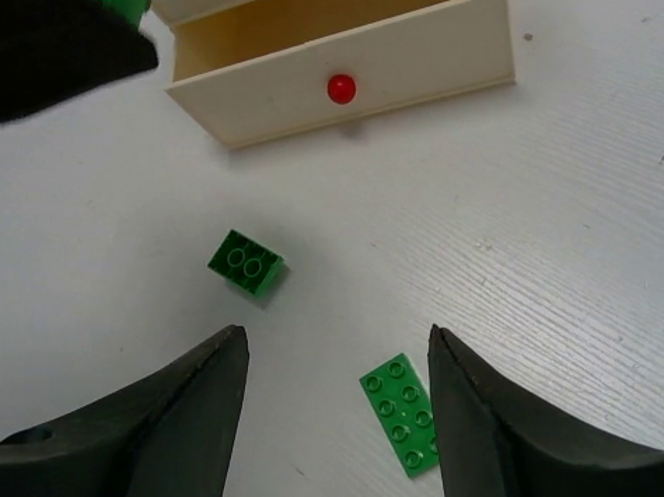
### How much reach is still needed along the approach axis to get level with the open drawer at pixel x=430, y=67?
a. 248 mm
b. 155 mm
a

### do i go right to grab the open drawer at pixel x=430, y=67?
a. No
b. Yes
b

